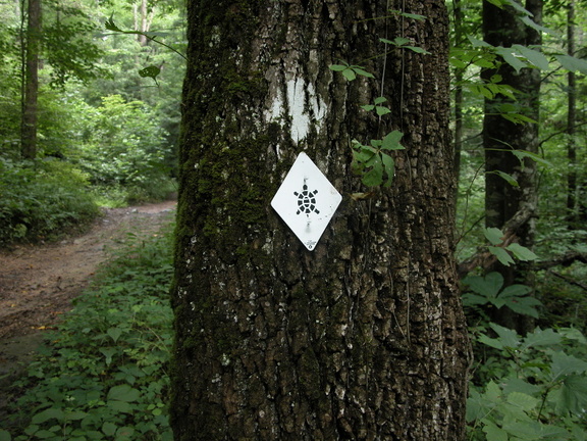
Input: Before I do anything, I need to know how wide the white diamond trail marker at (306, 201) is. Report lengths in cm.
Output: around 10.3 cm
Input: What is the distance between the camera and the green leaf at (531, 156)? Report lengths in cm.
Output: around 78.1 cm
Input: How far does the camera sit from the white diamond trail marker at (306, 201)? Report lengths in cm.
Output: around 67.2 cm
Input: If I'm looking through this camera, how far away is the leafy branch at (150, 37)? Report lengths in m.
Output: around 0.757 m
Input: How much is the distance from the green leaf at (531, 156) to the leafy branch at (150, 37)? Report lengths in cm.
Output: around 66.4 cm
